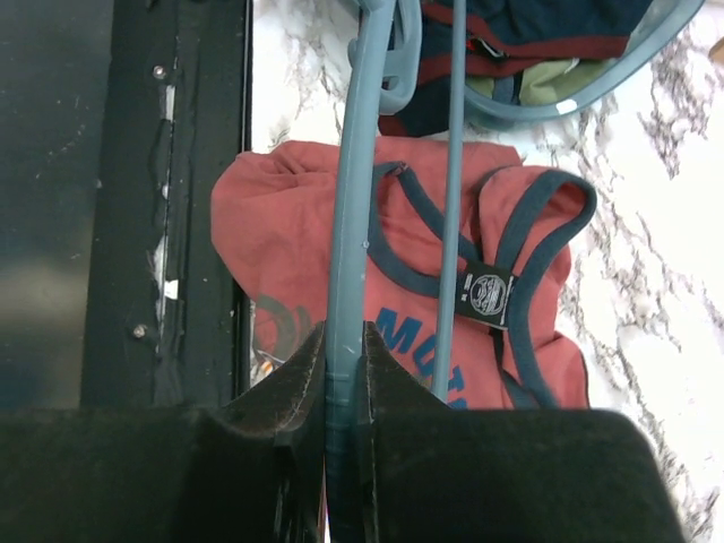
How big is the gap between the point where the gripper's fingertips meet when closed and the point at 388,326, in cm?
13.7

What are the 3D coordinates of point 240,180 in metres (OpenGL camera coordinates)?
(-0.092, 0.069, -0.328)

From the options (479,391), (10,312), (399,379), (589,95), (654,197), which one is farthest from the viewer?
(654,197)

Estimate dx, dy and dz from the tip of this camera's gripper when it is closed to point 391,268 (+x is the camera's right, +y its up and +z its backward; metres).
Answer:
(0.025, 0.023, -0.170)

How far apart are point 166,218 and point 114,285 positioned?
7.0cm

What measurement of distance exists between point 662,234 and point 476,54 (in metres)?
0.226

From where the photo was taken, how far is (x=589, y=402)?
34.1cm

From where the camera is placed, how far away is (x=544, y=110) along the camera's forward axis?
0.322 m

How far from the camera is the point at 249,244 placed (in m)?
0.327

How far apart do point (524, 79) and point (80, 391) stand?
1.456ft

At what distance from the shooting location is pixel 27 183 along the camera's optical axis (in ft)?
1.271

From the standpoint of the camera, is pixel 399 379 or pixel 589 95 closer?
pixel 399 379

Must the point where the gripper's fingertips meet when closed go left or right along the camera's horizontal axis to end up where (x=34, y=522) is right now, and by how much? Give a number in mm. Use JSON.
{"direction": "left", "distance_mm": 16}

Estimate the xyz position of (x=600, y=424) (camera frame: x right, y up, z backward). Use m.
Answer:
(0.018, -0.011, -0.033)

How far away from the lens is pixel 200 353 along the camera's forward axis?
1.184ft

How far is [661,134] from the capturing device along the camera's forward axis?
406 millimetres

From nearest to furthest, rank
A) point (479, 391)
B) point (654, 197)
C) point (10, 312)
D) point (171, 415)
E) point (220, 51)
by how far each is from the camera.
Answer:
1. point (171, 415)
2. point (479, 391)
3. point (10, 312)
4. point (654, 197)
5. point (220, 51)

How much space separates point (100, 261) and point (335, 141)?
0.747ft

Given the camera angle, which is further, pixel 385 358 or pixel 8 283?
pixel 8 283

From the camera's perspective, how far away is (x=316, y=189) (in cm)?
33.2

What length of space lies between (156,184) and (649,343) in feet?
1.450

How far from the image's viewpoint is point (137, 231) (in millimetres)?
379

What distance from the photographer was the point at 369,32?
0.404 ft

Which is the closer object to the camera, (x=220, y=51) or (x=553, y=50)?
(x=553, y=50)

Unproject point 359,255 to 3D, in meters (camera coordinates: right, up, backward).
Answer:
(-0.001, 0.005, -0.110)

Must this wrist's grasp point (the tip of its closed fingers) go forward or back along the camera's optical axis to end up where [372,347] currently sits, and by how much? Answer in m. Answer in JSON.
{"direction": "back", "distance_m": 0.031}

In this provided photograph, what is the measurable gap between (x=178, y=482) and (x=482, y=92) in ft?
1.218
